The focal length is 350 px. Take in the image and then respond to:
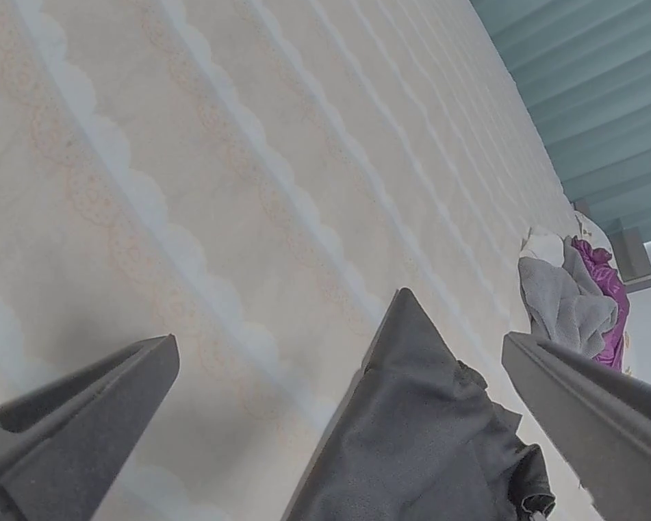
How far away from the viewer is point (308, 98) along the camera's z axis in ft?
0.75

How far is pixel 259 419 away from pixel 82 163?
13.4 centimetres

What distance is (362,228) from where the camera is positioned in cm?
24.3

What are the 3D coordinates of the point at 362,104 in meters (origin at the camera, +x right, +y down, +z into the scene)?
(0.031, -0.129, 0.276)

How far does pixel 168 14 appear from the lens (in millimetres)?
157

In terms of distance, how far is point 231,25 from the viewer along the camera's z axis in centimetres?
18.8

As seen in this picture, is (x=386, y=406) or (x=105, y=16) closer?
(x=105, y=16)

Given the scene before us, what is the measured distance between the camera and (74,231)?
0.12 metres

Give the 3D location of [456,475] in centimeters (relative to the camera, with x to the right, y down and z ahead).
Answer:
(9.1, 16.0, 23.9)

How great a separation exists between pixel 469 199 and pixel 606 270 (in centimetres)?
37.7

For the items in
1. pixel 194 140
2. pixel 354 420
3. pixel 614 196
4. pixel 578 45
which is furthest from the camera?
pixel 614 196

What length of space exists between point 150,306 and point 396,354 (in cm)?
14.5

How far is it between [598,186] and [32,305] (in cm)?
191.7

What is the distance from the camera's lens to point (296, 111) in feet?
0.71

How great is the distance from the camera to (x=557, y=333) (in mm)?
452

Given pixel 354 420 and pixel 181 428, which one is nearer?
pixel 181 428

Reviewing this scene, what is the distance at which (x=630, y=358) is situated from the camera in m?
0.86

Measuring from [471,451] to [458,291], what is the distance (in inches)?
5.48

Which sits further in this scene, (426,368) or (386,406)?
(426,368)

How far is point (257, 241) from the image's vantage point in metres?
0.18

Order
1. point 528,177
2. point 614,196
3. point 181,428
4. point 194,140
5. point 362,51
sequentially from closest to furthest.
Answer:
point 181,428, point 194,140, point 362,51, point 528,177, point 614,196

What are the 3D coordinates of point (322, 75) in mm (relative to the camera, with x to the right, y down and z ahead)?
(-4, -138, 244)

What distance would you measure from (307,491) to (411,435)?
74 millimetres
